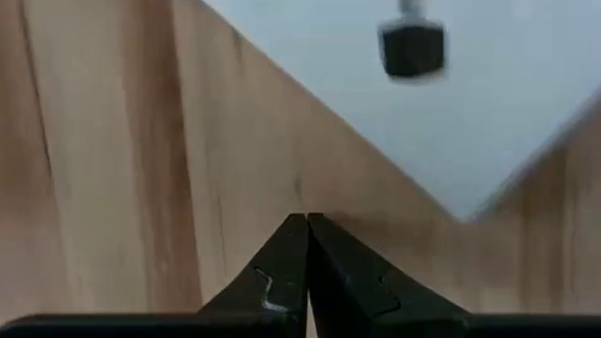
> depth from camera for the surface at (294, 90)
~107 millimetres.
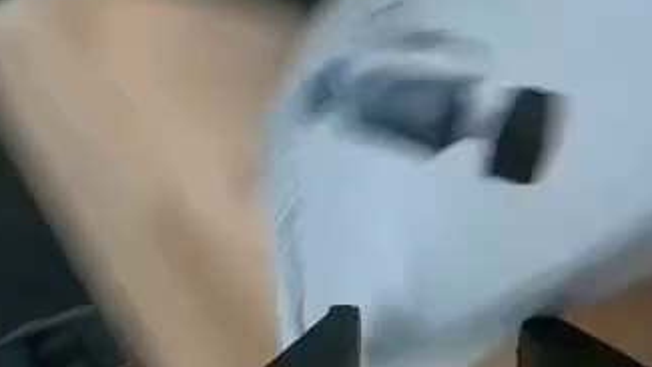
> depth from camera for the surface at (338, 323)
~96 millimetres.
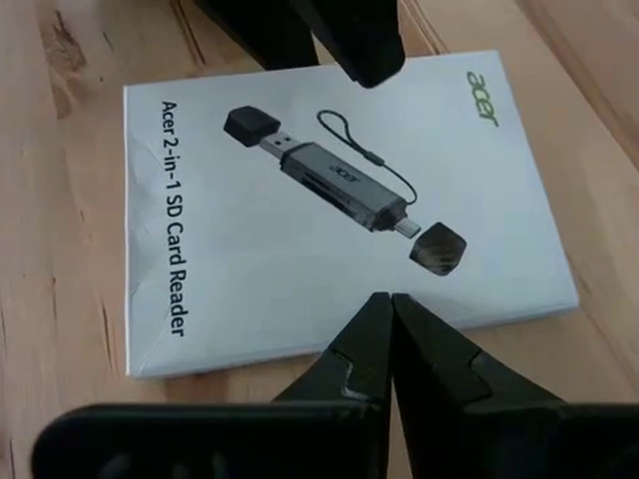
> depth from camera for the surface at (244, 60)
~128 millimetres.
